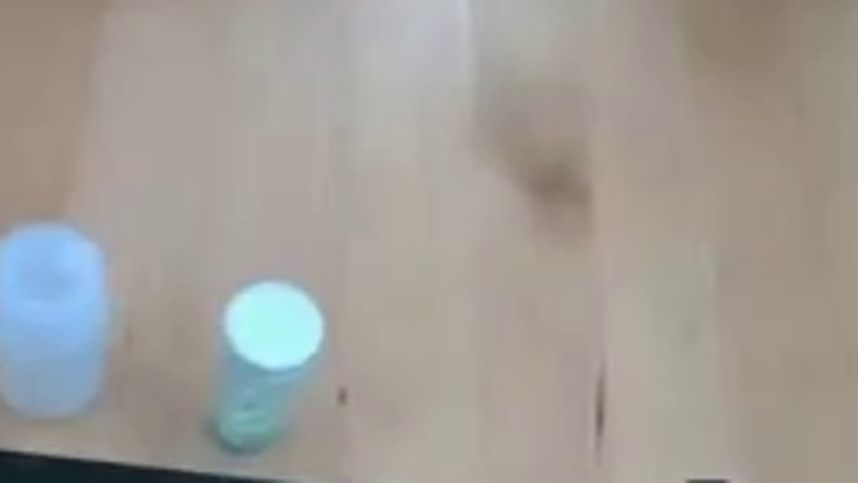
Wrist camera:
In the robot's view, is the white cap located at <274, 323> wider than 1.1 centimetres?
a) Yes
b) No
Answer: a)
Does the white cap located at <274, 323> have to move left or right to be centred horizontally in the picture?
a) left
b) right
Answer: b)
